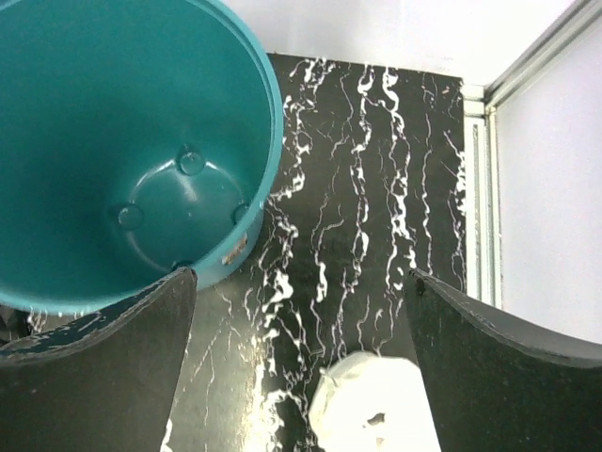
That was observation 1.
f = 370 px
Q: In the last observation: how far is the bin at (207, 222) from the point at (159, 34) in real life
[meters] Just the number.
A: 0.249
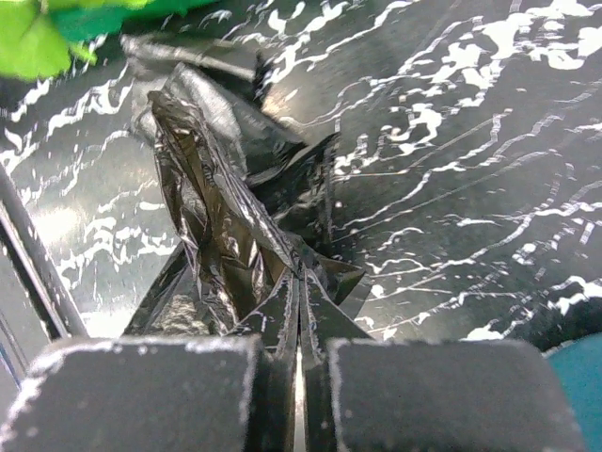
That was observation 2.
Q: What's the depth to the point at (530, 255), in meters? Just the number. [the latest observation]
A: 0.306
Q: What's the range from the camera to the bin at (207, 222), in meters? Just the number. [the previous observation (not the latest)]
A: 0.504
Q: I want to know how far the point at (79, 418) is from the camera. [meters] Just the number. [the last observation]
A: 0.030
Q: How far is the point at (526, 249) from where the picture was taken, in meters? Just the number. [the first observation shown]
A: 0.504
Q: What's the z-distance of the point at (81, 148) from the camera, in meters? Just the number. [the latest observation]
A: 0.352
